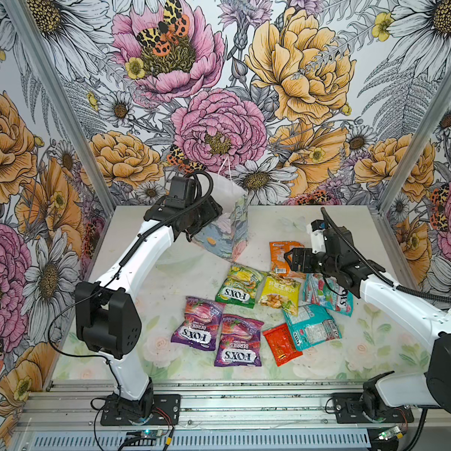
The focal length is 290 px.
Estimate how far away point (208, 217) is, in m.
0.78
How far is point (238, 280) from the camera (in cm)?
97.1
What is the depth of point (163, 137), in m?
1.02
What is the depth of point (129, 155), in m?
1.08
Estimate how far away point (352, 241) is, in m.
0.67
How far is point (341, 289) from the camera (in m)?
0.96
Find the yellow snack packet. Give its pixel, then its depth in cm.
(279, 292), 94.3 cm
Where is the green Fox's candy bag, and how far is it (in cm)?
(240, 288), 95.4 cm
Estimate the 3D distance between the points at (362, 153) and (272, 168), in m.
0.34
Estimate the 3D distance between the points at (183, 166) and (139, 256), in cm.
65.5
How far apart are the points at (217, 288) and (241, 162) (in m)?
0.49
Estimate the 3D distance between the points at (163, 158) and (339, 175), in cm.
70.5
